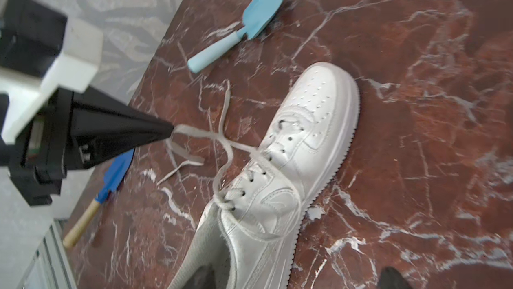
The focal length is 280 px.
(1) Scanning this photo from bottom to top, which do you reach first, the light blue scoop at (x=263, y=7) or the shoe at (x=246, y=234)?
Solution: The shoe.
(2) To touch the shoe at (x=246, y=234), would the camera have to travel farther than the light blue scoop at (x=263, y=7) is from it?
Solution: No.
(3) If the items were numbered upward starting from the bottom of the picture, which of the light blue scoop at (x=263, y=7) or the shoe at (x=246, y=234) gets the smaller number?
Solution: The shoe.
(4) If the light blue scoop at (x=263, y=7) gets picked up only if it is not farther from the camera than the shoe at (x=246, y=234), does the light blue scoop at (x=263, y=7) get picked up?
Solution: No.
